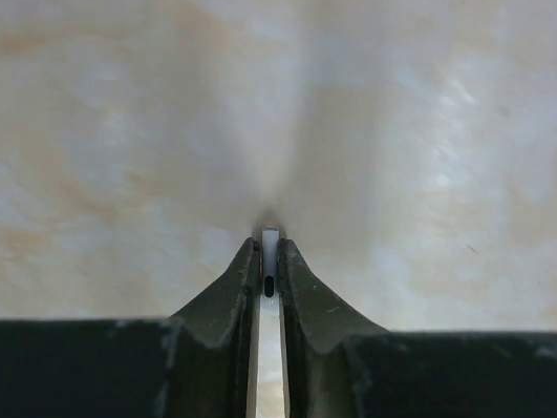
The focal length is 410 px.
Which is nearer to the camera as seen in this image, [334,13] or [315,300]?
[315,300]

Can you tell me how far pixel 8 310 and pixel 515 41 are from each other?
8.13 inches

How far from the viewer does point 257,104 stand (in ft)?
0.428

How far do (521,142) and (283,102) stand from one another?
8.0 cm

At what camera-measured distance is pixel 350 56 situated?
4.91 inches

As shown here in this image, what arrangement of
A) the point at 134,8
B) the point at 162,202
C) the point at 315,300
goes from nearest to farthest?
1. the point at 315,300
2. the point at 134,8
3. the point at 162,202

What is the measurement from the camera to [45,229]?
14.8cm

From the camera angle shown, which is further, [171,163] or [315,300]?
[171,163]

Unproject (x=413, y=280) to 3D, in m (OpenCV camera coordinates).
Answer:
(0.052, 0.027, 0.158)

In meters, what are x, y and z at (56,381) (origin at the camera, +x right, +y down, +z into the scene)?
(-0.017, 0.013, 0.031)

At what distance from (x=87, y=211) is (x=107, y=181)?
0.015m

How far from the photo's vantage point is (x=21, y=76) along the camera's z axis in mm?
125

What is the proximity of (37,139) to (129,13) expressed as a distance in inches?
2.08

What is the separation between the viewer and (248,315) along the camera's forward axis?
0.093 m

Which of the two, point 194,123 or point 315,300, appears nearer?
point 315,300

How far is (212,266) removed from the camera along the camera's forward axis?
0.508 ft

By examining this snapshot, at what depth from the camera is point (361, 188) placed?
0.143 metres

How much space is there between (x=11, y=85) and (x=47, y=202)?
4.1cm

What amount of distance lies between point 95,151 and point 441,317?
0.144m

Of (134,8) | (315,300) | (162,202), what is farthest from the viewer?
(162,202)

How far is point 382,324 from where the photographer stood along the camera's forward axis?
0.547 ft

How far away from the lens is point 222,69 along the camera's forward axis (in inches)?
4.95

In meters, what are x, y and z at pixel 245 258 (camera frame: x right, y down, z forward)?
(-0.010, 0.015, 0.123)
